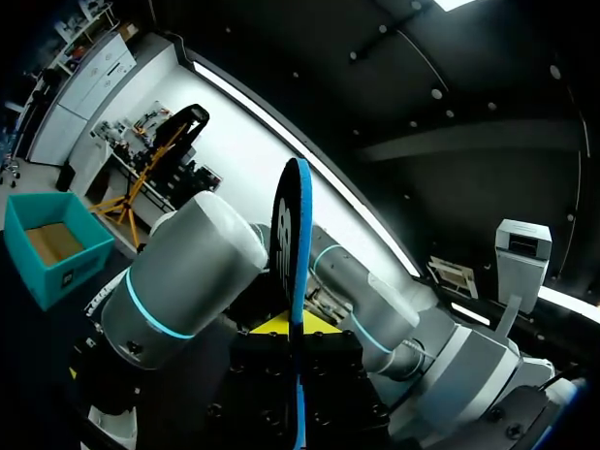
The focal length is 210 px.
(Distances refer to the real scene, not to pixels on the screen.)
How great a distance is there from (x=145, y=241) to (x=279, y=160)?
7.989 ft

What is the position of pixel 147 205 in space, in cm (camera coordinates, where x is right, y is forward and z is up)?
(-231.6, 249.1, 32.9)

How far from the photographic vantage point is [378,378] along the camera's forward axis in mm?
454

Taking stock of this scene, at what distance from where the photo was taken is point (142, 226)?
8.184ft

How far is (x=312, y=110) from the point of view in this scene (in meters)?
2.833

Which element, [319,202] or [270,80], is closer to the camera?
[270,80]

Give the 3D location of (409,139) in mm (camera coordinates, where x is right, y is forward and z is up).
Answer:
(1198, 1878, 951)

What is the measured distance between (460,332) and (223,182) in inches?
120.31

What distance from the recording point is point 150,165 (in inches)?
75.11

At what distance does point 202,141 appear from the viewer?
2.644 meters

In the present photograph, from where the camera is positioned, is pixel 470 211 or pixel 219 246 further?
pixel 470 211

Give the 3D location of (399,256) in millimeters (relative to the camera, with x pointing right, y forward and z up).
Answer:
(2136, 3981, -657)

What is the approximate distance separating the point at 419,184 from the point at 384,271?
2061 mm

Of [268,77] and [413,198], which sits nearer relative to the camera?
[268,77]

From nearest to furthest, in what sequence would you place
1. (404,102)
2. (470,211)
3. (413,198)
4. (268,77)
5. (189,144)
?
(404,102) < (189,144) < (470,211) < (268,77) < (413,198)

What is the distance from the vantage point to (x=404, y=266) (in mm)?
4322

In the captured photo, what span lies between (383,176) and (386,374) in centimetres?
350.3

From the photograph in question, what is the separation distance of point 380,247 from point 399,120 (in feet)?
8.690

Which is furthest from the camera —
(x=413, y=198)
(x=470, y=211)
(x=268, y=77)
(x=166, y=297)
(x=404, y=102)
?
(x=413, y=198)

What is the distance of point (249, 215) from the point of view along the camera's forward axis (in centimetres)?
302.7

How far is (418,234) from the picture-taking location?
3808 mm

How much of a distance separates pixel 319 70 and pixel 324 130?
985 mm

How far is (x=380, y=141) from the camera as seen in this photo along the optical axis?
2387 millimetres
